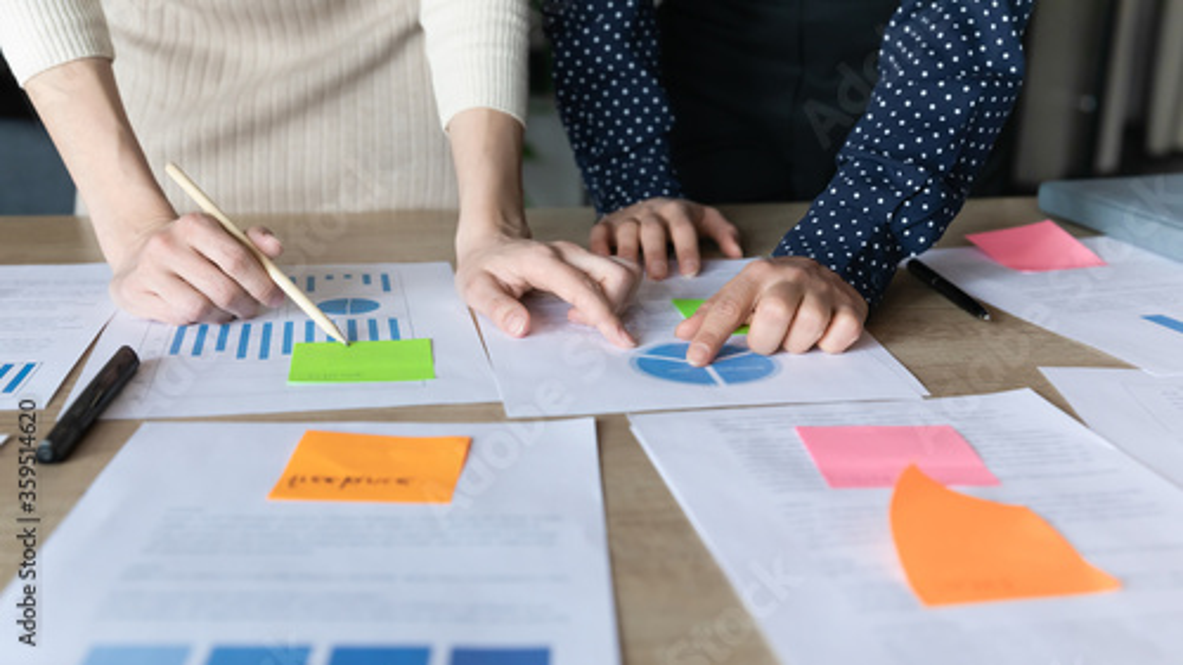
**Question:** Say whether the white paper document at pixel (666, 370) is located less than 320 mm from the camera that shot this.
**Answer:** No

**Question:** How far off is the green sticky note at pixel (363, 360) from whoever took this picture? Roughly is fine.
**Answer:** 771 mm

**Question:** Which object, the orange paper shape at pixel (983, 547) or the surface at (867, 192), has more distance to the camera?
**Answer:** The surface at (867, 192)

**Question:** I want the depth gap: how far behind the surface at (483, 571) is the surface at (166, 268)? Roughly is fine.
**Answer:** 228 mm

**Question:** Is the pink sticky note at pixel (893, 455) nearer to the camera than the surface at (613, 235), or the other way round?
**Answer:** The pink sticky note at pixel (893, 455)

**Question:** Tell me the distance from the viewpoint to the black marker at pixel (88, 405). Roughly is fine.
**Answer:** 694 mm

